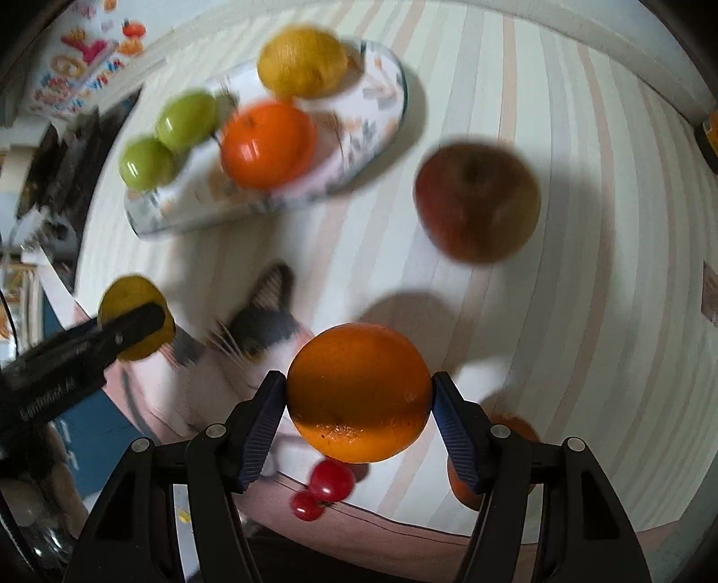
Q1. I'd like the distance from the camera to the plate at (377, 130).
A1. Roughly 0.140 m.

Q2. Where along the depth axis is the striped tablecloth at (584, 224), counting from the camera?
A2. Roughly 0.126 m.

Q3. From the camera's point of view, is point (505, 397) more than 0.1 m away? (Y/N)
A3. Y.

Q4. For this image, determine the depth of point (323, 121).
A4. Roughly 0.161 m.

